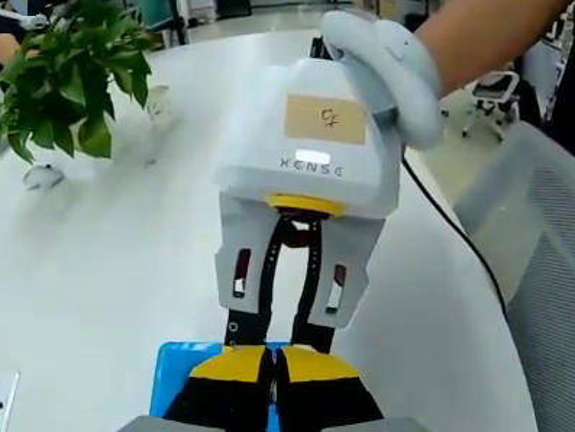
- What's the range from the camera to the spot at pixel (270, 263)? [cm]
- Close to 16.2 centimetres.
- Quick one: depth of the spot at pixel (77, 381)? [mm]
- About 235 millimetres from the camera.
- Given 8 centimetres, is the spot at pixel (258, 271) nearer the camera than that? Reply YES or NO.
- NO
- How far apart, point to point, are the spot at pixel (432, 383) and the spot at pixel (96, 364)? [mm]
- I'd say 341 millimetres.
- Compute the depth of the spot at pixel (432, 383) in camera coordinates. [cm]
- Around 23.1 centimetres.
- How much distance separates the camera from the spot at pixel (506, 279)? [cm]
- 31.7 centimetres, roughly.
